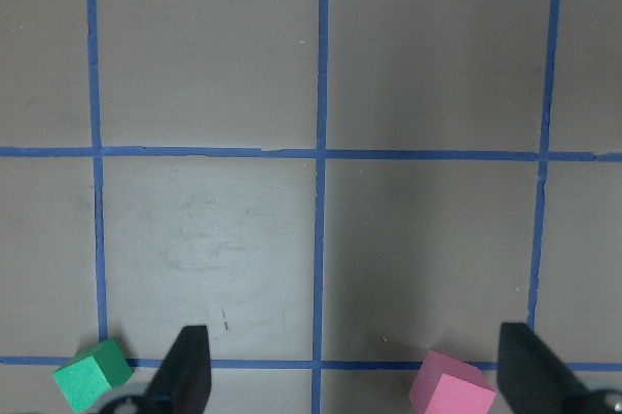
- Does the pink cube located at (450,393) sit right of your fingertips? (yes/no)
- yes
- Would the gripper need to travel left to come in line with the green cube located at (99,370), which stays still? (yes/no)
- yes
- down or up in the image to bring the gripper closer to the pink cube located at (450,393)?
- down
